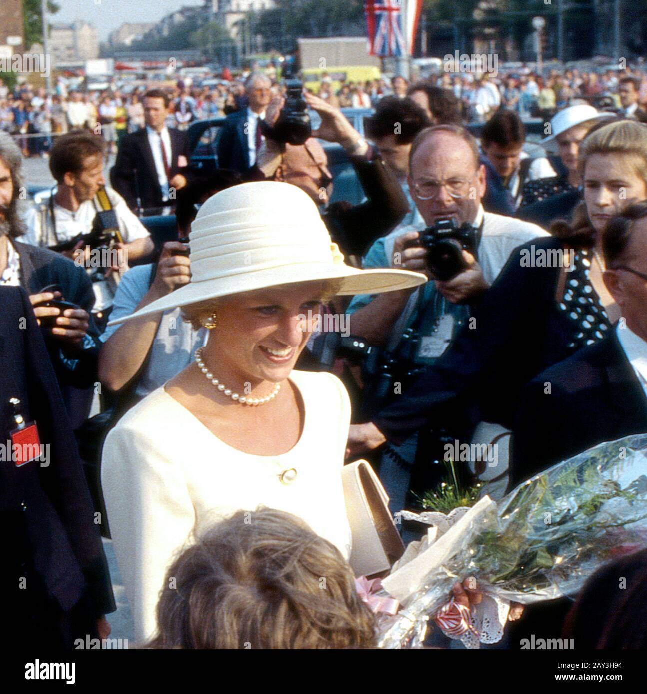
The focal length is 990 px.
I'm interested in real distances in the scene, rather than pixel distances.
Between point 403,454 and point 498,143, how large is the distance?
3.69 m

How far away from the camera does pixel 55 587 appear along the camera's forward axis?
2348 millimetres

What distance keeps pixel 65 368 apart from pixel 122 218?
2.61 meters

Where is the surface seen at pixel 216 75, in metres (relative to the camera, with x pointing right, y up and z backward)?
(-7.42, 18.88, -68.62)

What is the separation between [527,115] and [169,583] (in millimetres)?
28713

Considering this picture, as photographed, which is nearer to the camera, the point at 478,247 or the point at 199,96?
the point at 478,247

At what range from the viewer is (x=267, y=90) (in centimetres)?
762

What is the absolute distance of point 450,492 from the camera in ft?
6.95

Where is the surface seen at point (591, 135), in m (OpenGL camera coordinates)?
(0.92, 0.73, -3.40)

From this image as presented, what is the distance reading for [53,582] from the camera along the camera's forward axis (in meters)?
2.35

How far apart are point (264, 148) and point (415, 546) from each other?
8.69 feet

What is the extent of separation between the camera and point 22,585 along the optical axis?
2316 millimetres

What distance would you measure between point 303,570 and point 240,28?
80.6 m

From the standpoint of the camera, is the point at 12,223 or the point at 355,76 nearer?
the point at 12,223

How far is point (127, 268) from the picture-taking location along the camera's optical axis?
524cm

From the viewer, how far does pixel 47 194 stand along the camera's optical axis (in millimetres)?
6426

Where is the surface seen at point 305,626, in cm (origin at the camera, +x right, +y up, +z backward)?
(-3, -38, -135)

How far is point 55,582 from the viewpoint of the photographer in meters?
2.35

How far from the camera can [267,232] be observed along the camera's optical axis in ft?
6.73

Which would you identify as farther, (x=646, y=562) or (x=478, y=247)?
(x=478, y=247)

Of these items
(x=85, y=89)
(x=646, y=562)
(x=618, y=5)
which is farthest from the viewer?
(x=618, y=5)

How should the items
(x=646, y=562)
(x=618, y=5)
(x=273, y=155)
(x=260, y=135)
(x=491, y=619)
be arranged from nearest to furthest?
(x=646, y=562)
(x=491, y=619)
(x=273, y=155)
(x=260, y=135)
(x=618, y=5)

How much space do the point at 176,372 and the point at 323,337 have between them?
0.49 meters
